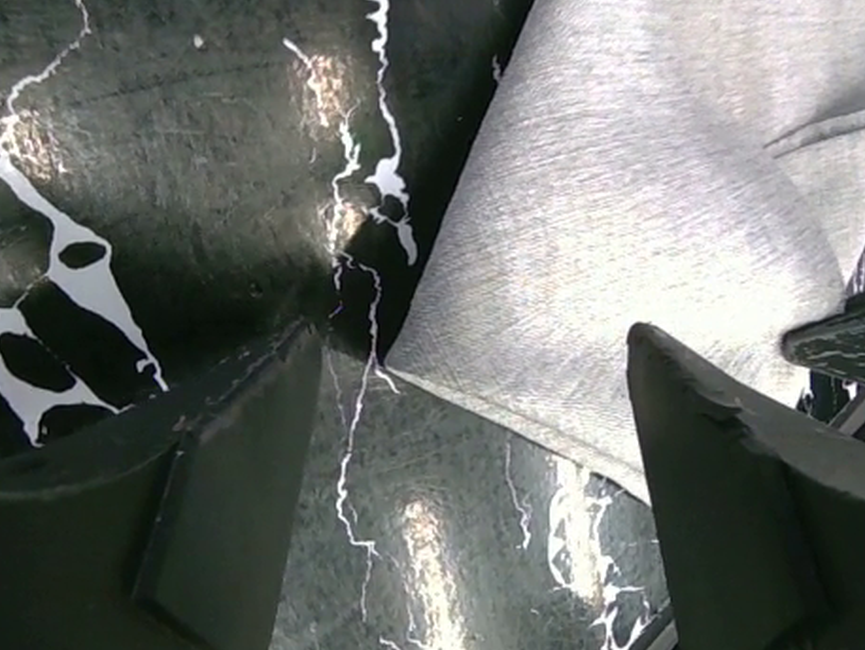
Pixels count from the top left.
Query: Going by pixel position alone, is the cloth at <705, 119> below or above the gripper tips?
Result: above
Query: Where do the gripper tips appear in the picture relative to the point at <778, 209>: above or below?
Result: below
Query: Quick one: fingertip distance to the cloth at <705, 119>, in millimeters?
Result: ~125 millimeters
